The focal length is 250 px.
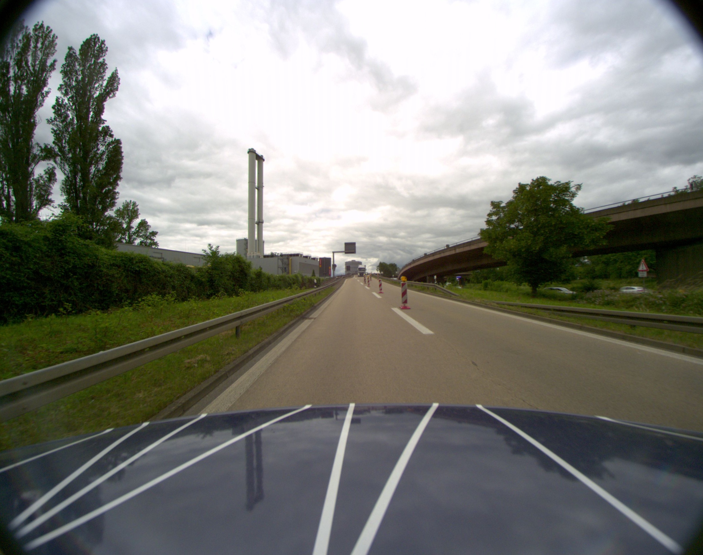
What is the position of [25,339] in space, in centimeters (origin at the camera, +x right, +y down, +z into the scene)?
(-690, 126, 520)

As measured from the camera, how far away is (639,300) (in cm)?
1010

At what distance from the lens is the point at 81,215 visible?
3193 cm

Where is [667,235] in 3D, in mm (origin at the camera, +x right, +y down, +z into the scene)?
(26876, -3842, 21078)

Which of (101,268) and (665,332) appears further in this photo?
(101,268)

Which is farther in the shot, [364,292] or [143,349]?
[364,292]

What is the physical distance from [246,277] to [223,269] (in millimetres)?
2530

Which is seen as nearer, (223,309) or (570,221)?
(223,309)

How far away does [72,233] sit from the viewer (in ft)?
26.7

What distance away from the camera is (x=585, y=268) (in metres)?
63.2

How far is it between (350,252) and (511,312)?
51.9 m

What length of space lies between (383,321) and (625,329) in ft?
20.4

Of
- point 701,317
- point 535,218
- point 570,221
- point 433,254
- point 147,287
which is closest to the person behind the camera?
point 701,317

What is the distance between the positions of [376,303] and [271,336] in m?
9.07

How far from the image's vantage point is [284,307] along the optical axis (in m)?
9.26

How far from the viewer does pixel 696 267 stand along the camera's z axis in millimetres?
20392

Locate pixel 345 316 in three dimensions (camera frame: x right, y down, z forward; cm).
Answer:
(-32, 158, 1087)

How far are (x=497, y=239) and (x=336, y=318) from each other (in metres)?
12.4

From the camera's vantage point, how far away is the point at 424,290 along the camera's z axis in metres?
21.7

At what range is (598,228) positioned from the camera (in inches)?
520

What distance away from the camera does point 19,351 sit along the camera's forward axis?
440 centimetres

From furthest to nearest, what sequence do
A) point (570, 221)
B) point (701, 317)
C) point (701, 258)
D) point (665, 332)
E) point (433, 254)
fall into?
point (433, 254), point (701, 258), point (570, 221), point (701, 317), point (665, 332)

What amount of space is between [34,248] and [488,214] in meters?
22.1
